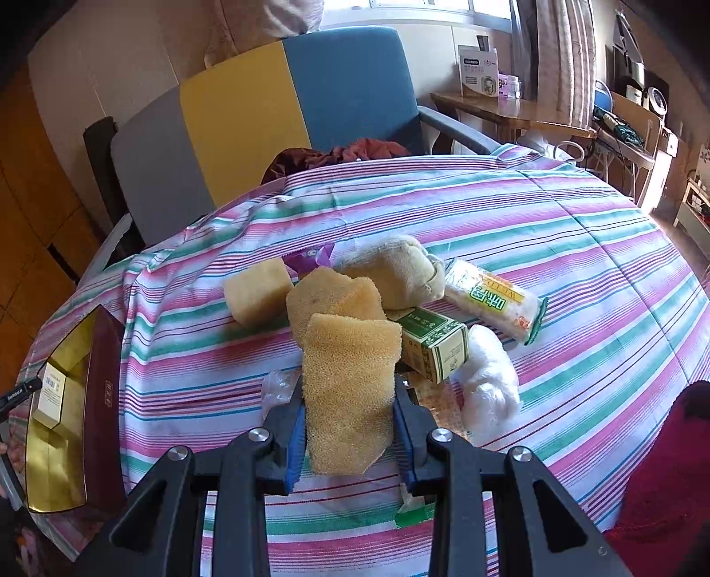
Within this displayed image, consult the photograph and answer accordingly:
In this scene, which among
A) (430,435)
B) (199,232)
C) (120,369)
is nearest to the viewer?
(430,435)

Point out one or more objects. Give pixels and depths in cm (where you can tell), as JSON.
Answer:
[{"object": "yellow sponge", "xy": [351, 382], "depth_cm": 9.9}, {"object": "white bag", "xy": [488, 382], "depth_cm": 15.2}, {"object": "cracker packet", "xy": [493, 302], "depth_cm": 20.5}, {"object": "carton", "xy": [51, 391]}, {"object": "sponge block", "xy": [258, 293], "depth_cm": 24.0}, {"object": "green box", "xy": [435, 342], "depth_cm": 15.4}]

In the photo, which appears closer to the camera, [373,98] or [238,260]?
[238,260]

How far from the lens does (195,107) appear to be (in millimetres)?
597

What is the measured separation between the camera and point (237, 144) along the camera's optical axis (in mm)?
707

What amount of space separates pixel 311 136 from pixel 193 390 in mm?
807

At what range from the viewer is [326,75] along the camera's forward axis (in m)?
0.606

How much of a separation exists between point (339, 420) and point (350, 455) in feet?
0.050

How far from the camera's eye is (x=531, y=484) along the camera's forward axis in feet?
0.158

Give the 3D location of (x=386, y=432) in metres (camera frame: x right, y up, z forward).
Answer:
(0.015, -0.048, 0.097)

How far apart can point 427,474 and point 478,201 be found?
0.366 meters

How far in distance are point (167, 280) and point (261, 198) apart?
201 mm

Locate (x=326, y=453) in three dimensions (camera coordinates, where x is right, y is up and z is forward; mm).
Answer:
(-8, -54, 92)

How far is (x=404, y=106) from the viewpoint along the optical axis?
689 millimetres

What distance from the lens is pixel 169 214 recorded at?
813 millimetres

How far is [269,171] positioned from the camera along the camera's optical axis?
565 mm

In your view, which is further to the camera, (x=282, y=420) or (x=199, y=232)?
(x=199, y=232)

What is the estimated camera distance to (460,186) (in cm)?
35.6
